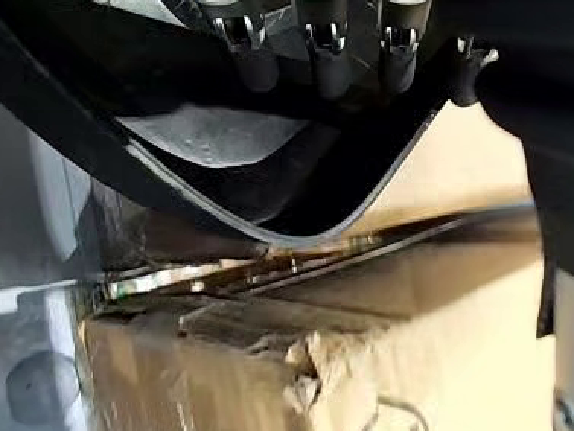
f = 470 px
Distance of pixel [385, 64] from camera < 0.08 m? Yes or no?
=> no
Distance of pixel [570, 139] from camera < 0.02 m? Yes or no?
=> no
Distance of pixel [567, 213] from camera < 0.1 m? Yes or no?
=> yes
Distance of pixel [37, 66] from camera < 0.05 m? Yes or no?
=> no
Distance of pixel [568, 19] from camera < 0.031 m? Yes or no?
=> no
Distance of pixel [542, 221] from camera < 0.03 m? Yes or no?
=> no
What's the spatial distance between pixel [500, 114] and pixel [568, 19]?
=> 0.016 m
